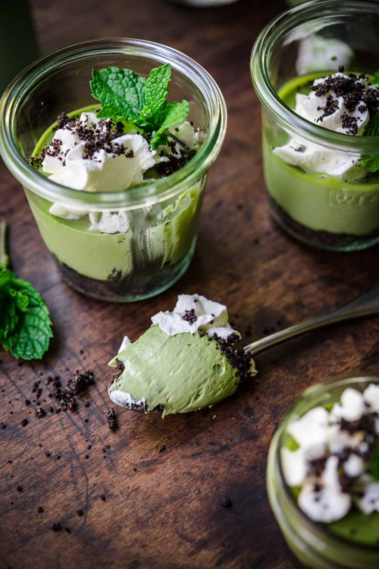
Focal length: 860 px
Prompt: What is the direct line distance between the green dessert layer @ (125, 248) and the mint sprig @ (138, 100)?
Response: 5.5 cm

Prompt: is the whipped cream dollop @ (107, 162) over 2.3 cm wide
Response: Yep

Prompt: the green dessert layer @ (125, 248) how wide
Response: 6.1 cm

